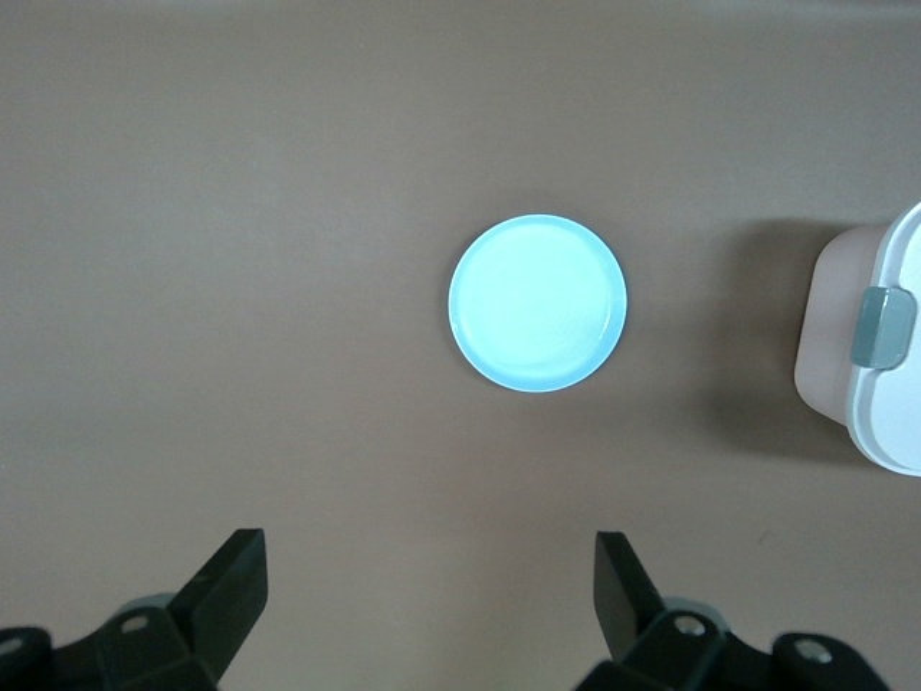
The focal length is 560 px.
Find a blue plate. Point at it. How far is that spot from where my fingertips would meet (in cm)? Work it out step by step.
Where the fingertips would meet: at (430, 562), depth ≈ 16.4 cm
Blue plate: at (538, 288), depth ≈ 59.5 cm
Ahead = object depth - fingertip depth = 59.5 - 16.4 = 43.1 cm
Right of the fingertips ≈ 8.9 cm
Down from the fingertips ≈ -12.9 cm
Distance = √(ahead² + right² + down²) = √(43.1² + 8.9² + (-12.9)²) = 45.9 cm
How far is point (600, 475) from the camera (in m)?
0.627
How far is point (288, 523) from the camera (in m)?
0.645
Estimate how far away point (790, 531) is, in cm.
62.9
